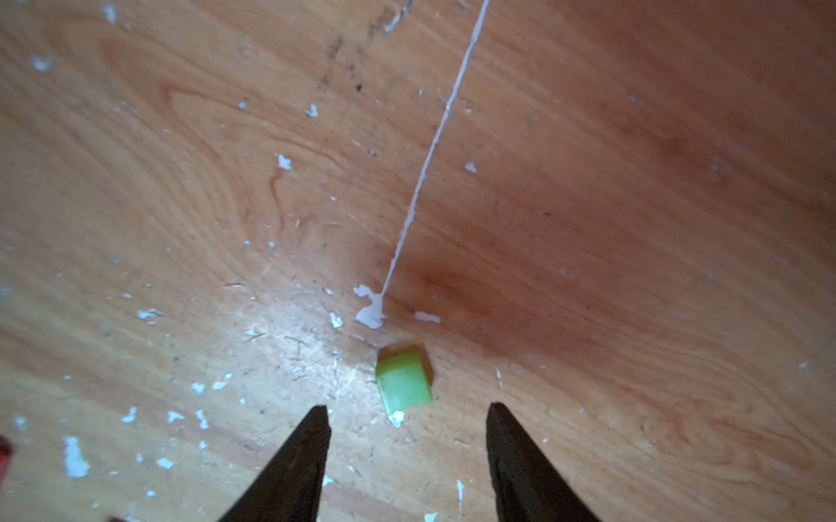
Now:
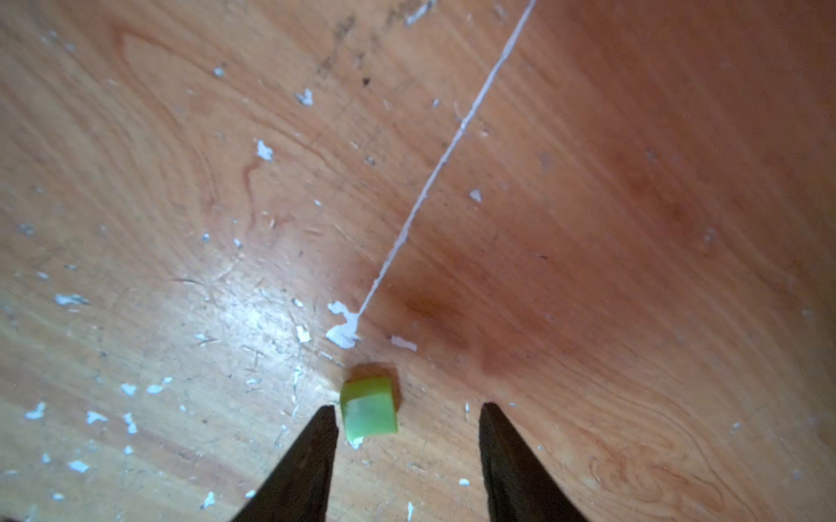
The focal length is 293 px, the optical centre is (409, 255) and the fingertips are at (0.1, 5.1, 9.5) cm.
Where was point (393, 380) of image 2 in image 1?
[422, 355]
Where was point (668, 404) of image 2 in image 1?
[714, 349]
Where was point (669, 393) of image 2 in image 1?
[713, 337]
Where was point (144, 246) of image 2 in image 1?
[200, 260]
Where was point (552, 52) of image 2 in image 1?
[517, 26]
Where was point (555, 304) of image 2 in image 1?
[568, 258]
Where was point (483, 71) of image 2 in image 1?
[457, 57]
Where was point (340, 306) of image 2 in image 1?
[364, 288]
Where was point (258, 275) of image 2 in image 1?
[292, 271]
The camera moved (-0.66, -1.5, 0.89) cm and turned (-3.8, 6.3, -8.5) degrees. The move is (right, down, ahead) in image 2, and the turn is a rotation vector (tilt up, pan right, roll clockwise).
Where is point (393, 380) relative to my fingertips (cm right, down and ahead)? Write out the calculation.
In image 1: (422, 355)
Lens distortion: small
Without the rotation = (422, 355) rotated by (3.8, -6.3, 8.5) degrees = (377, 333)
Parallax in y = 333 − 380 = -47 px
Pixels from centre = 333 − 255 = 78 px
Depth = (focal length × move down − pixels from centre × move ahead) / parallax = (293 × (-1.5) − 78 × 0.89) / (-47) = (-439.5 − 69.42) / (-47) = -508.92 / (-47) = 10.8 cm
Right of the camera ≈ -0.6 cm
Down from the camera ≈ 4.3 cm
From the fingertips = (right, down, depth) − fingertips = (-0.6, 4.3, 10.8) − (0.1, 5.1, 9.5) = (-0.7, -0.8, 1.3) cm
Between the fingers? maybe
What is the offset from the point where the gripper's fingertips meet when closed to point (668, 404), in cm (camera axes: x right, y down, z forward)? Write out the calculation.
In image 1: (714, 349)
Lens distortion: small
Without the rotation = (714, 349) rotated by (3.8, -6.3, 8.5) degrees = (635, 357)
Parallax in y = 357 − 404 = -47 px
Pixels from centre = 357 − 255 = 102 px
Depth = (focal length × move down − pixels from centre × move ahead) / parallax = (293 × (-1.5) − 102 × 0.89) / (-47) = (-439.5 − 90.78) / (-47) = -530.28 / (-47) = 11.3 cm
Right of the camera ≈ 10.0 cm
Down from the camera ≈ 5.4 cm
From the fingertips = (right, down, depth) − fingertips = (10.0, 5.4, 11.3) − (0.1, 5.1, 9.5) = (9.9, 0.3, 1.8) cm
Between the fingers? no
